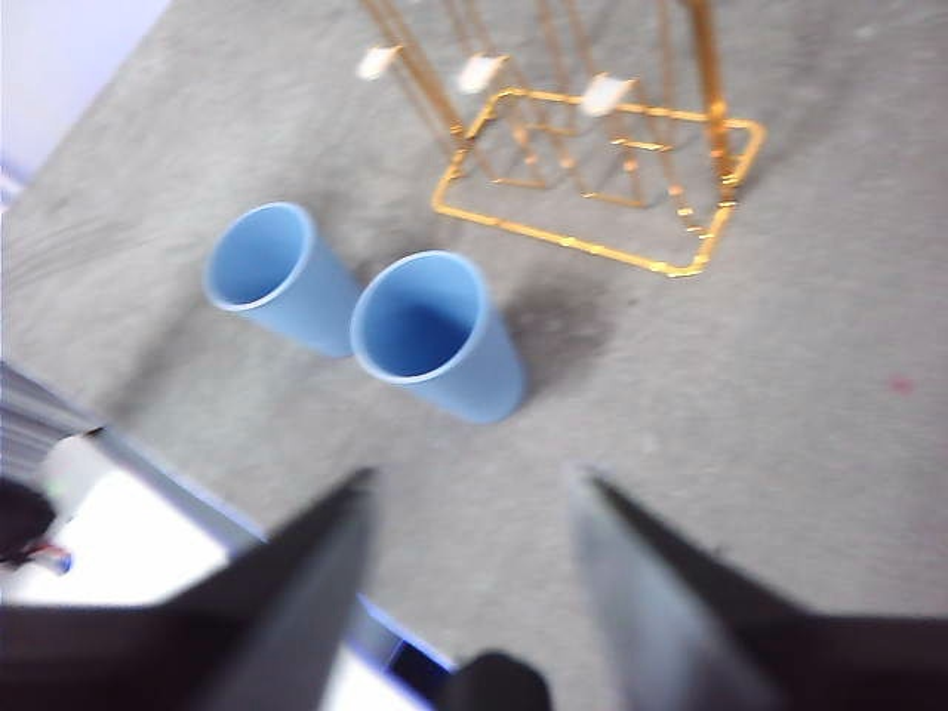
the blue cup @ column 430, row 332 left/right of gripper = left
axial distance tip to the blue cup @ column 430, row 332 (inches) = 11.8
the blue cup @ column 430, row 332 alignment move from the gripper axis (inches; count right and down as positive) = (-1.4, 2.9)
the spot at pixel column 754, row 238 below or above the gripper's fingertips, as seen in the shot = above
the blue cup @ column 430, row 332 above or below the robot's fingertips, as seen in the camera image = above
